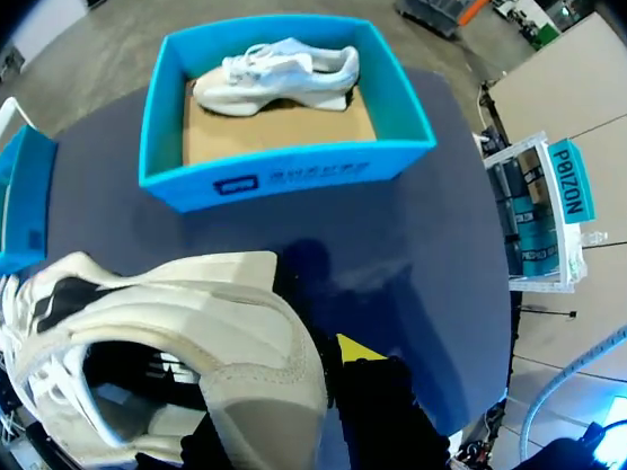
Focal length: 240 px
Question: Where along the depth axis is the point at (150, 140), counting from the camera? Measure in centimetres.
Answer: approximately 22.2 cm

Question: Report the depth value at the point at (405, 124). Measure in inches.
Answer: approximately 12.7 in

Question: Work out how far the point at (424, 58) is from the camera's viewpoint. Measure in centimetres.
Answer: approximately 158.5 cm

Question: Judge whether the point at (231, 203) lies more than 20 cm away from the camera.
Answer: yep

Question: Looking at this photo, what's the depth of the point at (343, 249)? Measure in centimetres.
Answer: approximately 38.0 cm

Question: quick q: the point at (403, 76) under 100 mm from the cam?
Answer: nope

